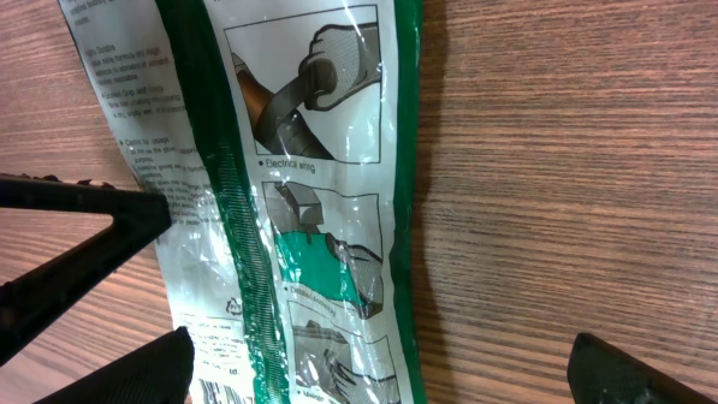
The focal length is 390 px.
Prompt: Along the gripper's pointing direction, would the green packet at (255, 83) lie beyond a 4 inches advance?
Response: No

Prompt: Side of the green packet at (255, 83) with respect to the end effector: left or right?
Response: left

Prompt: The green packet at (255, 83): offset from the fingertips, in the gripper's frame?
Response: Left 1.4 inches, up 2.3 inches, forward 1.8 inches

